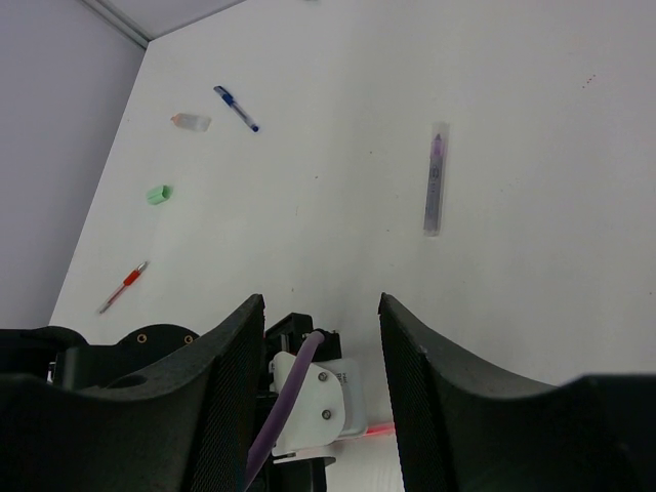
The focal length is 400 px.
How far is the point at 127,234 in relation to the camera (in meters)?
0.671

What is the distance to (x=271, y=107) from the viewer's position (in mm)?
565

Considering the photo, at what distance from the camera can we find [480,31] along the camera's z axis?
417 mm

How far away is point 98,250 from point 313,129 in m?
0.461

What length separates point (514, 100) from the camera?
0.373 metres

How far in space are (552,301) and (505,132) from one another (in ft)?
0.526

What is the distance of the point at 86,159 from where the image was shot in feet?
2.694

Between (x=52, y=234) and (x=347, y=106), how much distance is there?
2.133 feet

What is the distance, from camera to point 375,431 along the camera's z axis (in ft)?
1.149

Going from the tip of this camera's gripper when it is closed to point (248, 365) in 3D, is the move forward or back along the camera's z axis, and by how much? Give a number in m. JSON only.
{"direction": "back", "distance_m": 0.036}

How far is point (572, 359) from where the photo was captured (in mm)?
290

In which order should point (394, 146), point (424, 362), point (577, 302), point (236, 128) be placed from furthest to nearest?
point (236, 128) > point (394, 146) > point (577, 302) > point (424, 362)

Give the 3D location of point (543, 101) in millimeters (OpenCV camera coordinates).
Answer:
(196, -131, 358)

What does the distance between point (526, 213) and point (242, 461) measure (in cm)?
31.2

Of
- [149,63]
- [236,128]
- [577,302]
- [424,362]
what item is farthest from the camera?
[149,63]

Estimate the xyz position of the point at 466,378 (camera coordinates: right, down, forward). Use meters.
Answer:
(0.026, 0.025, 0.075)

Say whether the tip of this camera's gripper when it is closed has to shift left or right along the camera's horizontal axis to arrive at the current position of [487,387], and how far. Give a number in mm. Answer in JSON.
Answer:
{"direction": "right", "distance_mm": 29}

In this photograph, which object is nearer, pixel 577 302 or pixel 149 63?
pixel 577 302

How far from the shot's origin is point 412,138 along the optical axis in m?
0.422

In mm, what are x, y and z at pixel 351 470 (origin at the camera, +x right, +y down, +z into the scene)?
(22, 198, 352)

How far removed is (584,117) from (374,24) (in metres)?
0.288

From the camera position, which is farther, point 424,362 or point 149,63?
point 149,63

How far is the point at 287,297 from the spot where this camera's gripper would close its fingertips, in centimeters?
30.4

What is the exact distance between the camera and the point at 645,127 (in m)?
0.309

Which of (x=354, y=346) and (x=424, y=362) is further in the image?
(x=354, y=346)

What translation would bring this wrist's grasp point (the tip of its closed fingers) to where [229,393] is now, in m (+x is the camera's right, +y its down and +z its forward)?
(-0.020, 0.013, -0.057)

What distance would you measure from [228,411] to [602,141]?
1.182 ft
